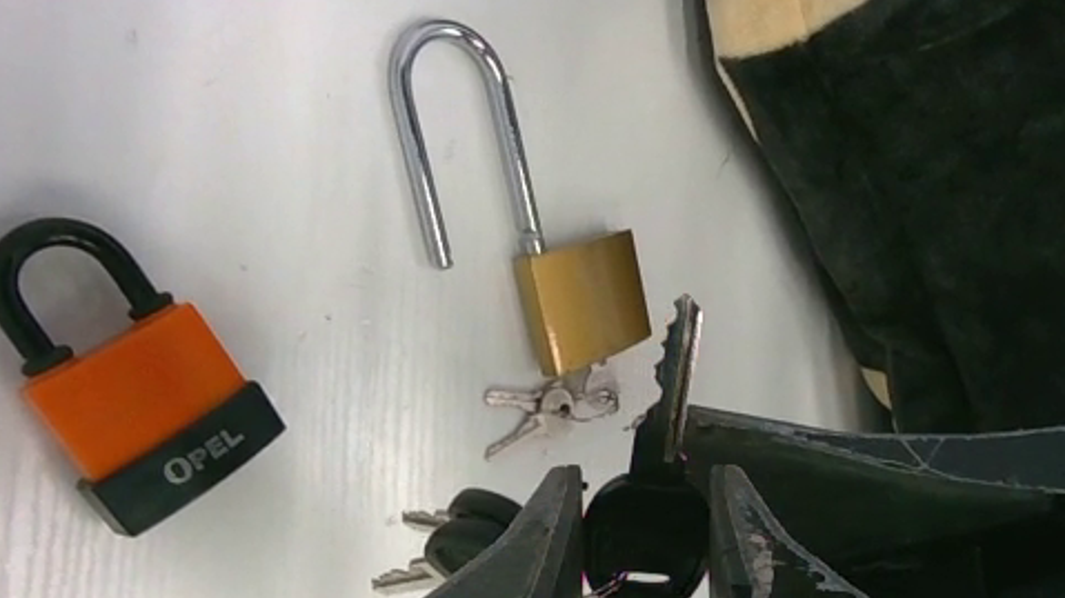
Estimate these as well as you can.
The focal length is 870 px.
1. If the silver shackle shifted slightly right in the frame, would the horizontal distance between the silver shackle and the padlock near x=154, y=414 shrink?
no
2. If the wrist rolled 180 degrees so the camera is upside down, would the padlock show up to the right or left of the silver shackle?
right
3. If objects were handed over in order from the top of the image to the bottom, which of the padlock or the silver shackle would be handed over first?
the silver shackle
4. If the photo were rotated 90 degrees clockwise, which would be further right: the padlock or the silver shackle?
the silver shackle
